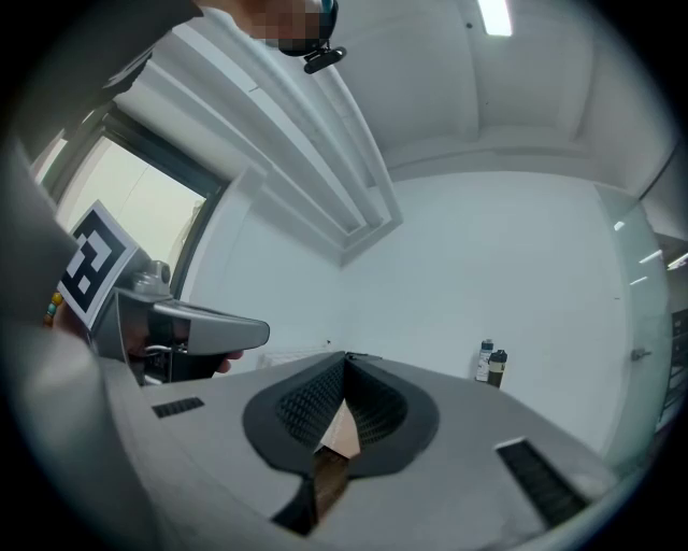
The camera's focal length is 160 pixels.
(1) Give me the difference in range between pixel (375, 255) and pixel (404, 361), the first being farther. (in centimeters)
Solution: 35.8 centimetres
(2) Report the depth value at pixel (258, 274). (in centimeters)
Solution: 84.3 centimetres
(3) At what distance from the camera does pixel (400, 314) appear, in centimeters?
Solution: 106.3 centimetres
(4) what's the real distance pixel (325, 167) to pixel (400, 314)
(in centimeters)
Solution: 118.5 centimetres
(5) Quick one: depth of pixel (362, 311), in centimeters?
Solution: 122.3 centimetres
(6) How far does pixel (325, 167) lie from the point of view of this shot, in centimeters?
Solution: 105.1 centimetres
